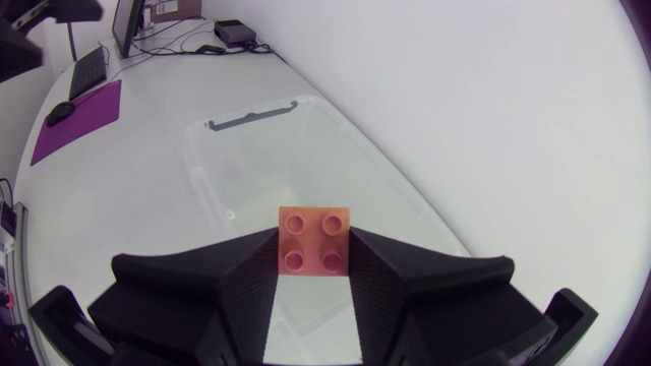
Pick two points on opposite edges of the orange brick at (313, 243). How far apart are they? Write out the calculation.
Real size: about 3.0 cm
Edge pixels: (313, 207), (313, 276)
Size in the image = 276 - 207 = 69 px
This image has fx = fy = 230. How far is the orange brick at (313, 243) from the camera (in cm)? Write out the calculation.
Distance from the camera = focal length * real size / size in the image = 230 * 3.0 / 69 = 10.0 cm
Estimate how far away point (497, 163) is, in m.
0.332
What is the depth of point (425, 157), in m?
0.467
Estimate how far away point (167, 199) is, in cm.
33.8
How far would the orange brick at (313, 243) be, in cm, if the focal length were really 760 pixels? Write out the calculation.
Distance from the camera = focal length * real size / size in the image = 760 * 3.0 / 69 = 33.0 cm
